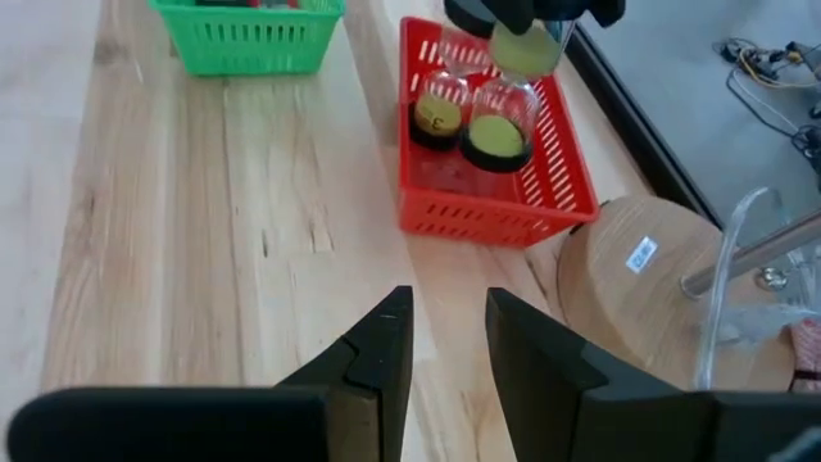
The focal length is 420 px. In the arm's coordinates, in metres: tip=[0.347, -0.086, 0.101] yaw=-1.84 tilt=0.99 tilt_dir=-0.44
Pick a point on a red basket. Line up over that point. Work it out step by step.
Red basket: at (463, 203)
Spot straight below the gripper: (371, 402)
Error right in the picture ≈ 0.034 m
Error up in the picture ≈ 0.090 m
Picture right, in the arm's axes = (cos(yaw), sin(yaw)) = (cos(-1.84), sin(-1.84)) = (-0.266, -0.964)
Picture up, in the arm's axes = (-sin(yaw), cos(yaw)) = (0.964, -0.266)
Move = error right × picture right + error up × picture up = 0.034 × (-0.266, -0.964) + 0.090 × (0.964, -0.266) = (0.078, -0.057) m
Target = tip + move = (0.347, -0.086) + (0.078, -0.057) = (0.425, -0.143) m
Distance to move = √(0.078² + (-0.057)²) = 0.097 m
Lined up to begin with (within 0.02 m)? 0.097 ≥ 0.02, so no
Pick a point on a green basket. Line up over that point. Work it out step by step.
Green basket: at (232, 40)
Spot straight below the gripper: (371, 402)
Error right in the picture ≈ -0.108 m
Error up in the picture ≈ 0.199 m
Picture right, in the arm's axes = (cos(yaw), sin(yaw)) = (cos(-1.84), sin(-1.84)) = (-0.266, -0.964)
Picture up, in the arm's axes = (-sin(yaw), cos(yaw)) = (0.964, -0.266)
Move = error right × picture right + error up × picture up = -0.108 × (-0.266, -0.964) + 0.199 × (0.964, -0.266) = (0.221, 0.051) m
Target = tip + move = (0.347, -0.086) + (0.221, 0.051) = (0.568, -0.035) m
Distance to move = √(0.221² + 0.051²) = 0.227 m
Lined up to begin with (within 0.02 m)? 0.227 ≥ 0.02, so no
